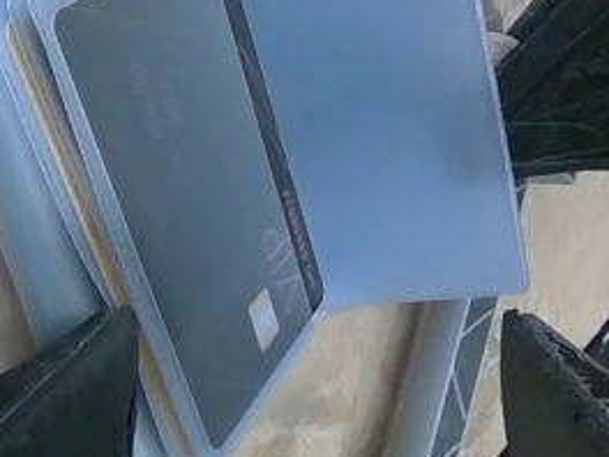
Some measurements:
How far is the spot at pixel [266, 331] to the spot at pixel [141, 130]? Use centimeters. Roughly is fine.
Answer:
Roughly 5 cm in a straight line.
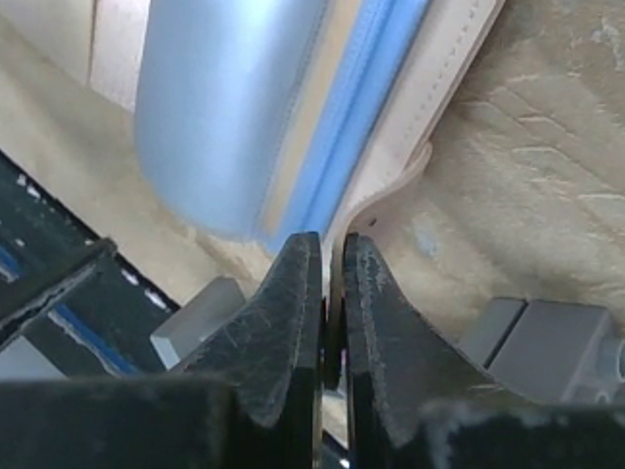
How far is the spot at pixel [103, 307] to the spot at pixel [118, 37]? Use centimeters. Roughly is fine.
Answer:
Roughly 14 cm in a straight line.
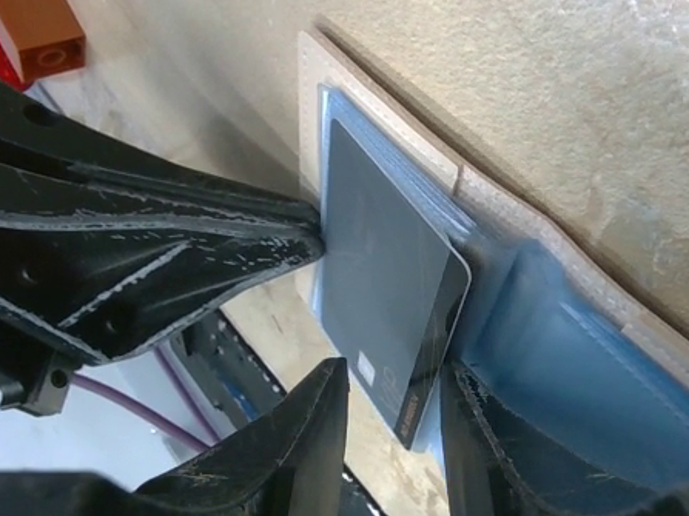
How far is the spot at pixel [191, 225] to the spot at pixel [403, 485]? Use centimeters. Roughly is fine.
Answer:
Roughly 13 cm in a straight line.
